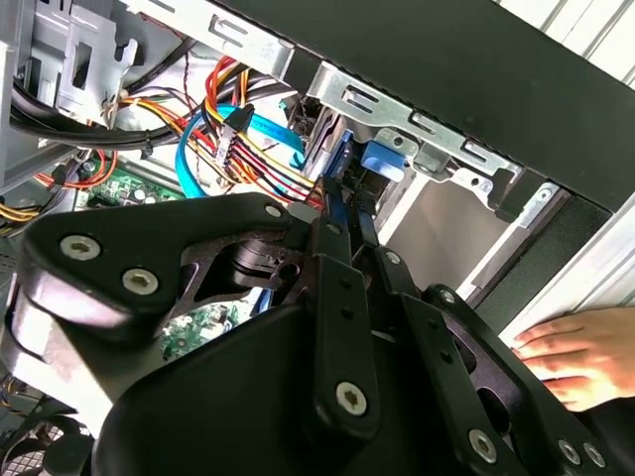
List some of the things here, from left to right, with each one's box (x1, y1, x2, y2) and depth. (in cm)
- black cable: [10, 106, 175, 151], 22.3 cm
- silver metal bracket: [57, 5, 138, 126], 22.9 cm
- green circuit board: [76, 162, 185, 209], 30.9 cm
- silver metal bracket: [121, 0, 295, 80], 12.0 cm
- black cable: [125, 38, 197, 95], 28.1 cm
- green circuit board: [161, 300, 253, 361], 38.3 cm
- blue flat cable: [218, 104, 305, 168], 19.7 cm
- black cable: [247, 83, 293, 102], 21.8 cm
- silver metal bracket: [308, 61, 522, 177], 12.9 cm
- blue plastic latch: [361, 141, 406, 182], 14.6 cm

